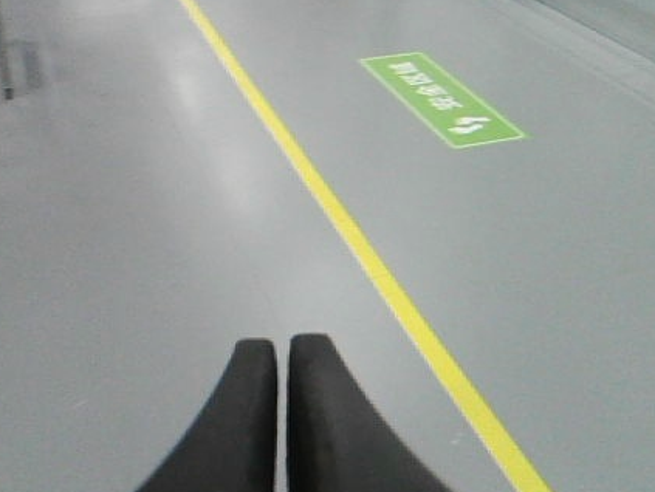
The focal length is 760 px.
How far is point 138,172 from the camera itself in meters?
2.11

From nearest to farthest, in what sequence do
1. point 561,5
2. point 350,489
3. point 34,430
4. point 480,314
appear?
1. point 350,489
2. point 34,430
3. point 480,314
4. point 561,5

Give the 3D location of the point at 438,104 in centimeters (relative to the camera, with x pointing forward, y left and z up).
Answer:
(256.0, -37.3, 47.5)

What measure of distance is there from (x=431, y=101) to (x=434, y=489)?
2577mm

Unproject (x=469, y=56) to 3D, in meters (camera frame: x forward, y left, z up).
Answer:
(2.943, -0.547, 0.731)

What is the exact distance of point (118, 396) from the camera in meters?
1.44

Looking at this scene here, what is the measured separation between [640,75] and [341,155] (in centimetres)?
132.5

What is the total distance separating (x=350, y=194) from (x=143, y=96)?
0.89 metres

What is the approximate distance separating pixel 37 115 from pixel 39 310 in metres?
0.98

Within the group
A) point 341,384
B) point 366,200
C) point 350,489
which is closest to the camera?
point 350,489

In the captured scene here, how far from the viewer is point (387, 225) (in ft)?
6.40

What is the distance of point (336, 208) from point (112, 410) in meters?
0.83

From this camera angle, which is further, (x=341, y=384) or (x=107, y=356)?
(x=107, y=356)

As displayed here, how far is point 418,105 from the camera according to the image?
2.54 metres

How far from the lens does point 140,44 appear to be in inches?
113.48

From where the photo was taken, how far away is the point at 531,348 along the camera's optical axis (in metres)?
1.61

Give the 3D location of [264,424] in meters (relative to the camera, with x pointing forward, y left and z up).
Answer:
(0.090, 0.007, -0.021)

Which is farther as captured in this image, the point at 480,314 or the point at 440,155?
the point at 440,155

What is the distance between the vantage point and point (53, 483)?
127.9cm

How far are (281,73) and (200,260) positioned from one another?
1138 millimetres

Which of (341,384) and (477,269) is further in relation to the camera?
(477,269)

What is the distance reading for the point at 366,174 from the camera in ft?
7.07

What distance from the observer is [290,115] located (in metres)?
2.44
